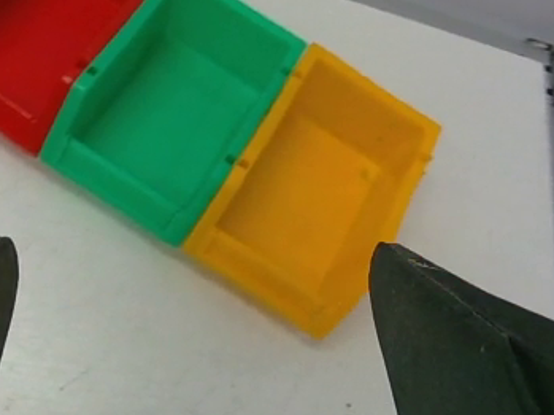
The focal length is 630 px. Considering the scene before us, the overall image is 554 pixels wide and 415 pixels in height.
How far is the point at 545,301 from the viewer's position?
0.567m

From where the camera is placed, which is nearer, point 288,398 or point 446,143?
point 288,398

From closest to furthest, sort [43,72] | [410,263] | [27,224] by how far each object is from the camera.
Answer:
[410,263] < [27,224] < [43,72]

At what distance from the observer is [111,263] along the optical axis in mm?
451

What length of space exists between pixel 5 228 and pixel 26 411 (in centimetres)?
12.7

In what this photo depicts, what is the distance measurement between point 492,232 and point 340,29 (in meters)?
0.232

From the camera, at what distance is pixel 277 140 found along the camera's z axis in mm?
522

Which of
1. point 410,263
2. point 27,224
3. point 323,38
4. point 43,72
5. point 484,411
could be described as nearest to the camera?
point 484,411

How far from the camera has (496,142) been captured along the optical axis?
613 millimetres

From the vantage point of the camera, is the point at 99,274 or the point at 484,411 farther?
the point at 99,274

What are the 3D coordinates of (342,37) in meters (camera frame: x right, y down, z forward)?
(0.061, -0.162, 0.599)

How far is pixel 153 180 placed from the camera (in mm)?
480

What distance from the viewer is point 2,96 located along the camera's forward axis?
420mm

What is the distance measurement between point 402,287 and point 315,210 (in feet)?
1.262

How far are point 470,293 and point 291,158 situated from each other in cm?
41.4

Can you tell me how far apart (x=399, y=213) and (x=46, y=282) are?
0.832 ft

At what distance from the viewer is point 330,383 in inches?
18.74

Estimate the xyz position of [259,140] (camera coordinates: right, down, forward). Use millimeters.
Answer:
(-13, -46, 432)

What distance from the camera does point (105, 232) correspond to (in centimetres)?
45.7

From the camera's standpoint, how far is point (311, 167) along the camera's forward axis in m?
0.527

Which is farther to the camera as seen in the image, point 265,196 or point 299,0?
point 299,0

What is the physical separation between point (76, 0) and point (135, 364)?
30.6cm

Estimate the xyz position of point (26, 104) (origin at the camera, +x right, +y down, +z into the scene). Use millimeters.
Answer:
(-195, -80, 465)
